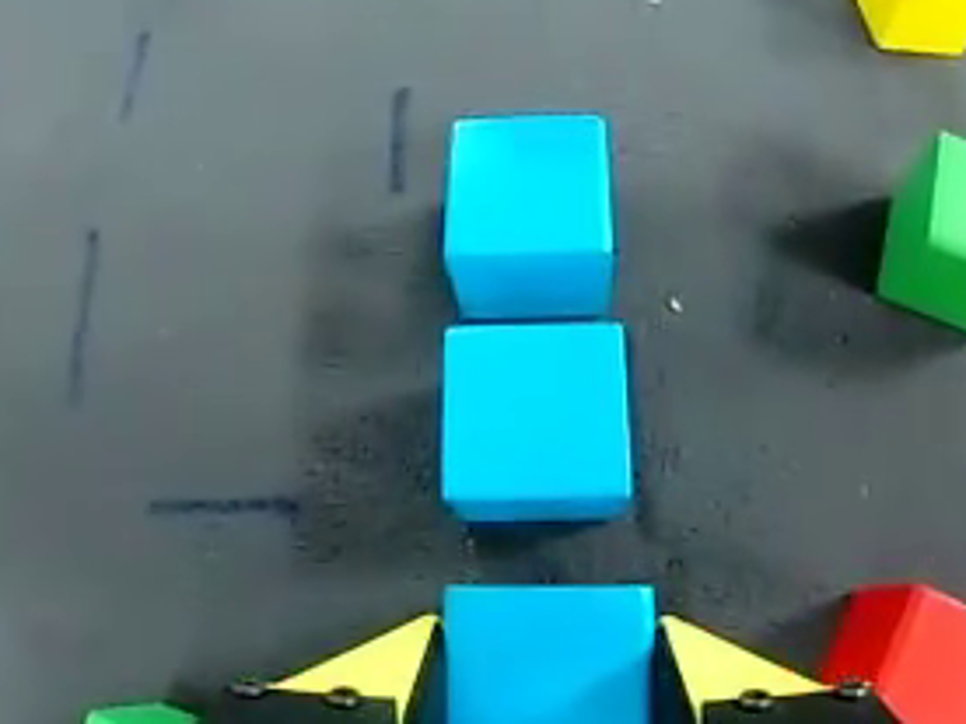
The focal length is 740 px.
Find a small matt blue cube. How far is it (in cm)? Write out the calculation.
Location: (533, 393)
Opposite edges: (444, 425), (629, 420)
Apparent span = √((629 − 444)² + (425 − 420)²) = 185 px
True span ≈ 3.0 cm
Depth = focal length × true span ÷ apparent span = 740 × 3.0 ÷ 185 = 12.0 cm
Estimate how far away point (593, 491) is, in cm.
11.4
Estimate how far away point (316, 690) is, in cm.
8.1
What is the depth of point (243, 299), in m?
0.159
